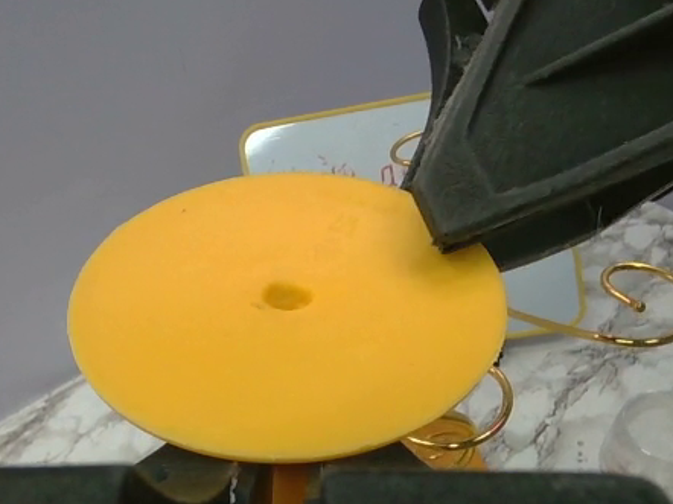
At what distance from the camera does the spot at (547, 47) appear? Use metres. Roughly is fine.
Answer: I'd say 0.12m.
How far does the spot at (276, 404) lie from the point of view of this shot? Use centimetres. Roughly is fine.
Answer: 8cm.
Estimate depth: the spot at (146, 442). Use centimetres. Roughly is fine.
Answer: Roughly 66cm.
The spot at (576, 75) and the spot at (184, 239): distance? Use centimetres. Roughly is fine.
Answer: It's about 8cm.
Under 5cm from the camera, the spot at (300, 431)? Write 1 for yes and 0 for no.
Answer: 0
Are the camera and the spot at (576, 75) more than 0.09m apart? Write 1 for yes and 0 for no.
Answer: 1
